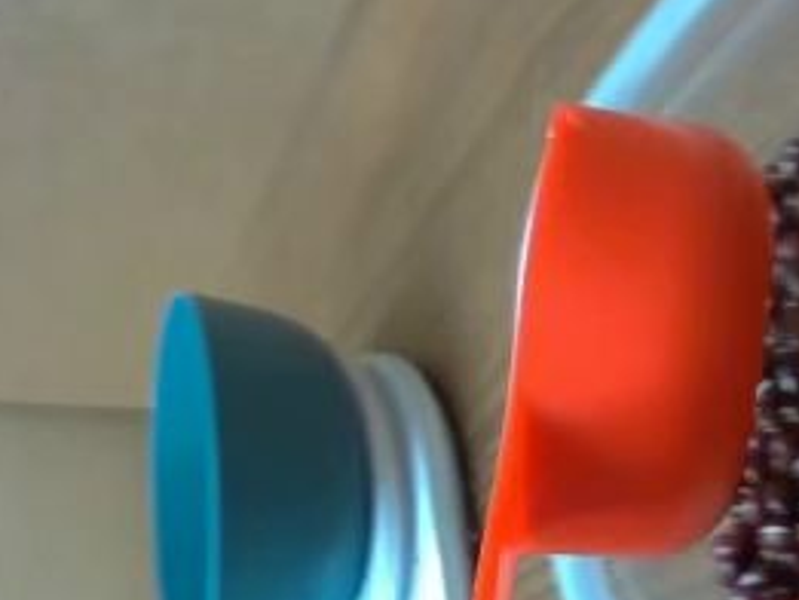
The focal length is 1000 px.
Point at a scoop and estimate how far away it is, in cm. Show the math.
Location: (644, 286)
Edges: (507, 409), (746, 445)
Apparent size = √((746 - 507)² + (445 - 409)²) = 242 px
True size ≈ 2.9 cm
Distance = focal length × true size / apparent size = 1000 × 2.9 / 242 = 12.0 cm
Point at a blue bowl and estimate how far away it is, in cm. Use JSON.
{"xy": [261, 494], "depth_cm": 35.3}
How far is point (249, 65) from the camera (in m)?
0.594
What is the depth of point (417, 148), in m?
0.462
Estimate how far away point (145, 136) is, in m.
0.651
